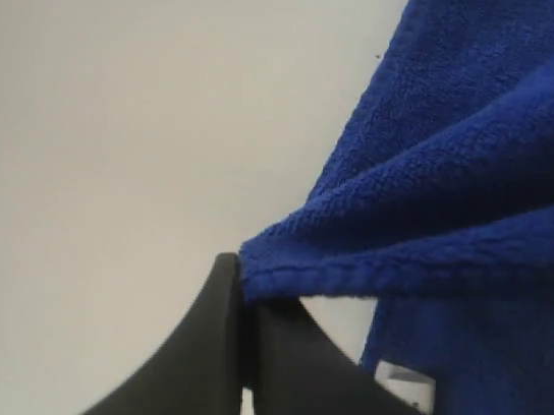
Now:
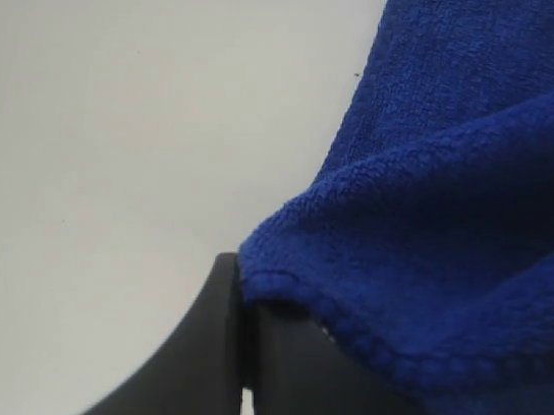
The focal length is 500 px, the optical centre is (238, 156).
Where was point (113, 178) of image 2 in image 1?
[141, 201]
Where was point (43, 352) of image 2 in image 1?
[77, 365]
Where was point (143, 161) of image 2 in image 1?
[169, 185]
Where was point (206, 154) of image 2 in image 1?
[228, 179]
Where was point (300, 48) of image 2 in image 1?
[315, 82]
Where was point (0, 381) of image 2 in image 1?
[36, 393]
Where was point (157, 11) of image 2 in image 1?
[180, 46]
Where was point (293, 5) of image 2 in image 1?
[308, 43]
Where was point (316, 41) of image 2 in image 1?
[329, 76]
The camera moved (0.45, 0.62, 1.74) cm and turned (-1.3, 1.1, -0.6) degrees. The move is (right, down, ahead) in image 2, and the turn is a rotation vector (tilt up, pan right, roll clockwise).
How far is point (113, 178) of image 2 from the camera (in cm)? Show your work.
Match in image 1: (141, 201)
Lens distortion: small
Without the rotation = (141, 201) rotated by (1.3, -1.1, 0.6) degrees = (131, 189)
Parallax in x = 131 − 113 = 18 px
Pixels from centre = 131 − 238 = -107 px
Depth = (focal length × move right − pixels from centre × move ahead) ÷ parallax = (500 × 0.45 − (-107) × 1.74) ÷ 18 = (225 − (-186.18)) ÷ 18 = 411.18 ÷ 18 = 22.8 cm
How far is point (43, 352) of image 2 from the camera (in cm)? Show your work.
Match in image 1: (77, 365)
Lens distortion: small
Without the rotation = (77, 365) rotated by (1.3, -1.1, 0.6) degrees = (66, 351)
Parallax in x = 66 − 43 = 23 px
Pixels from centre = 66 − 238 = -172 px
Depth = (focal length × move right − pixels from centre × move ahead) ÷ parallax = (500 × 0.45 − (-172) × 1.74) ÷ 23 = (225 − (-299.28)) ÷ 23 = 524.28 ÷ 23 = 22.8 cm
